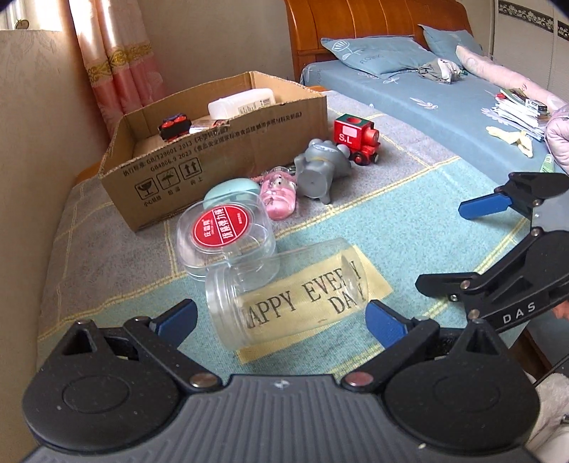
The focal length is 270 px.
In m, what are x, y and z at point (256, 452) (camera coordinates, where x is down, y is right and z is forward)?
(0.039, -0.005, 0.037)

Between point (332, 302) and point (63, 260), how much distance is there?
31.5 cm

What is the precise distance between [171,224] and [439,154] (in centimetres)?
34.6

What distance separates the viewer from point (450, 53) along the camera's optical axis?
1.149m

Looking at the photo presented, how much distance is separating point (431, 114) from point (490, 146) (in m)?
0.218

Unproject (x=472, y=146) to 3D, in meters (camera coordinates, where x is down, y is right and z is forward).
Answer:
(-0.245, 0.502, 0.534)

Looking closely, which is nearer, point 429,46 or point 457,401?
point 457,401

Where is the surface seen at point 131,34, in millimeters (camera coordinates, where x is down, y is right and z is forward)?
(-654, -480, 551)

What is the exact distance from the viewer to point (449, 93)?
2.568 ft

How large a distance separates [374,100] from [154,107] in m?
0.759

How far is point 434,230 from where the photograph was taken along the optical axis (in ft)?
0.709

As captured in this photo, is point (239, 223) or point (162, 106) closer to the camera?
point (239, 223)

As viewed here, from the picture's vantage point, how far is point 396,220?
231 millimetres

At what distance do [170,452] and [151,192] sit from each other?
0.816 feet

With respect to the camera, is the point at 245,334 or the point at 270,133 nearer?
the point at 245,334

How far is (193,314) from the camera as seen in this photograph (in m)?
0.133

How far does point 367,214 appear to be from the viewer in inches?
9.43

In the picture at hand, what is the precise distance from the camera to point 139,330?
84 mm

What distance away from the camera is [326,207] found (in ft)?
0.821

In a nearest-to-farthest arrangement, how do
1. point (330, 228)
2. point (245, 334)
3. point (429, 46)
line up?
1. point (245, 334)
2. point (330, 228)
3. point (429, 46)

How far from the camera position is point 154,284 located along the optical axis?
0.213 meters

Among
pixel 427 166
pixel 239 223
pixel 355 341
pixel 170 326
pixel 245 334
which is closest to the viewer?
pixel 170 326

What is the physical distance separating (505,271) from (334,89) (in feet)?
3.701
